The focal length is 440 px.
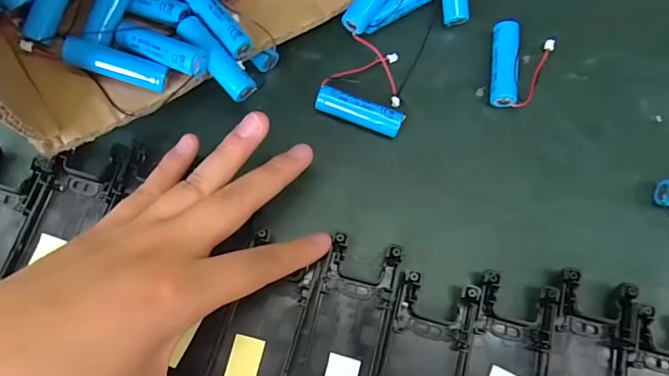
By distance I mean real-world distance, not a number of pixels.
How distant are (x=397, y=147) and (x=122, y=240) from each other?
15.2cm

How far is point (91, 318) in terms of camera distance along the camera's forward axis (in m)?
0.152

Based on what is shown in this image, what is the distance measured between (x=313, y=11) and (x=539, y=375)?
230mm

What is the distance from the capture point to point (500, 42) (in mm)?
264

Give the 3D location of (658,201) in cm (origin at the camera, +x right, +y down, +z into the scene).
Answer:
(17.6, 0.8, 24.9)

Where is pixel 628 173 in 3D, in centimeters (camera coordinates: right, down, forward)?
(16.7, -0.8, 25.9)

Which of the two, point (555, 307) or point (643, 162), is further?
point (643, 162)

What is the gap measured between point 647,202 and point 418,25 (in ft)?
0.538

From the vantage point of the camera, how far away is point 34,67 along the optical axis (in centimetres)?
22.3

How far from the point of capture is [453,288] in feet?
0.761

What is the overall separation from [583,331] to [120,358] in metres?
0.219

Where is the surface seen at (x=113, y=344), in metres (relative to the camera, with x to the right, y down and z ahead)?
(-0.079, 0.056, 0.154)

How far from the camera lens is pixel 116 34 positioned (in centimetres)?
22.5

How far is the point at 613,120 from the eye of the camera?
0.267 metres

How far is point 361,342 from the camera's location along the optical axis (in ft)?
0.734

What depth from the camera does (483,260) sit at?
23.6 cm

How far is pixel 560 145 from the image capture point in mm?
263

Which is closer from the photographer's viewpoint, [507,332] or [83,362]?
[83,362]

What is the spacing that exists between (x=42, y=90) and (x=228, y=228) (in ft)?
0.409

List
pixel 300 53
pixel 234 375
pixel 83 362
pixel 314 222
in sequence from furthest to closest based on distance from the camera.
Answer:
pixel 300 53, pixel 314 222, pixel 234 375, pixel 83 362

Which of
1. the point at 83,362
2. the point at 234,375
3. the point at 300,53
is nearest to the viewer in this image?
the point at 83,362

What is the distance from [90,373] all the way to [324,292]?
0.371ft

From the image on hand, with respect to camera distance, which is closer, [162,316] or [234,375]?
[162,316]
